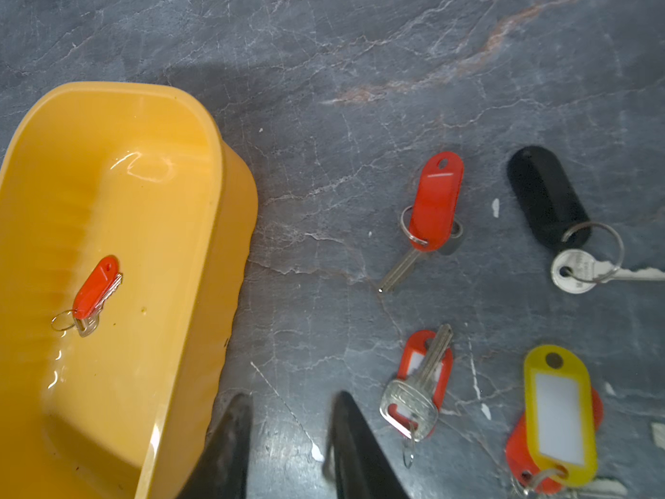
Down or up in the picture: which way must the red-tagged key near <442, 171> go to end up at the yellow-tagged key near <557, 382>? down
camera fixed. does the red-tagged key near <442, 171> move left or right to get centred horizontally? left
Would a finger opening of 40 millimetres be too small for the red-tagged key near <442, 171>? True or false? false
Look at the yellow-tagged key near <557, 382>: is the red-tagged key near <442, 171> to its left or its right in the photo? left
